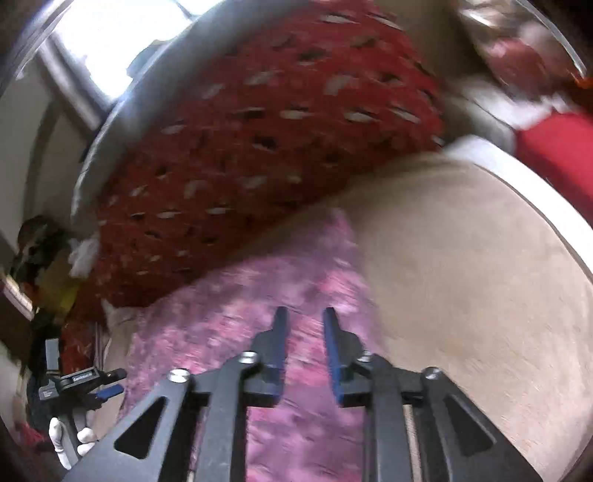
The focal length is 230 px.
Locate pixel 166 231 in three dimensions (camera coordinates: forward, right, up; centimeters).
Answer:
(42.2, -27.7, 4.5)

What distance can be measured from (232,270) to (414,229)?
0.237 m

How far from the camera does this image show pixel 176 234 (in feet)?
1.401

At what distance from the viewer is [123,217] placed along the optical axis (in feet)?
1.276

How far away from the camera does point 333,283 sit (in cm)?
22.0

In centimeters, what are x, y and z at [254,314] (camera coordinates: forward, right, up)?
(24.3, -4.9, -6.7)

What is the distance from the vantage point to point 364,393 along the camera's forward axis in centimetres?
6.6

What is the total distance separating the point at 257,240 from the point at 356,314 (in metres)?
0.235

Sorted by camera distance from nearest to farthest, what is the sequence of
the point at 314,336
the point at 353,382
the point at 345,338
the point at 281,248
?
the point at 353,382
the point at 345,338
the point at 314,336
the point at 281,248

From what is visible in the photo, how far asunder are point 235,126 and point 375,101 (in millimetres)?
217

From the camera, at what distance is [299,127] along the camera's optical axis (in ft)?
1.006

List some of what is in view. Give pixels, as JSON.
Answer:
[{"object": "bright window", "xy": [122, 48]}]

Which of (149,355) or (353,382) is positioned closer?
(353,382)

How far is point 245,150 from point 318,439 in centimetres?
37.8

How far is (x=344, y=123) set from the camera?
302mm

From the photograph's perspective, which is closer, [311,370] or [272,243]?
[311,370]

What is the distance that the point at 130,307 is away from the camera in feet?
1.948

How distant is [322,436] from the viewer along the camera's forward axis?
14.0 centimetres
